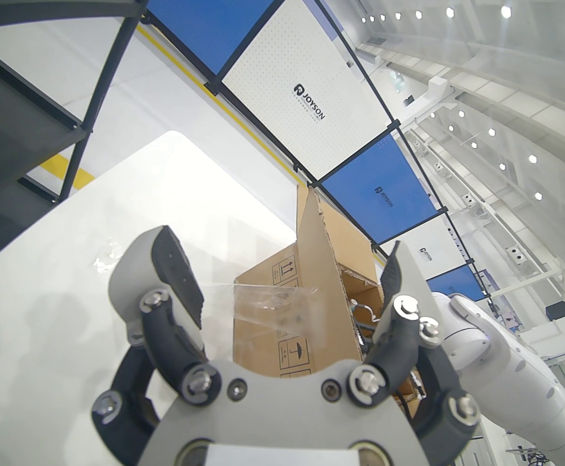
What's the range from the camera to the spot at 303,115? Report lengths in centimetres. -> The camera is 230.0 centimetres from the spot at 303,115.
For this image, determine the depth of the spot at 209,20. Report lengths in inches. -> About 70.8 inches from the camera.
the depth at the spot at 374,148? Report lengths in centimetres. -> Looks like 254.0 centimetres.
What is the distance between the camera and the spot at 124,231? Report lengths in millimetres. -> I'd say 328 millimetres.
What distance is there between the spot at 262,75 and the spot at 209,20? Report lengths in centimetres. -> Estimated: 60.3 centimetres.
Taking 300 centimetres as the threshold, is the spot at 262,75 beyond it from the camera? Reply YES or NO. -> NO
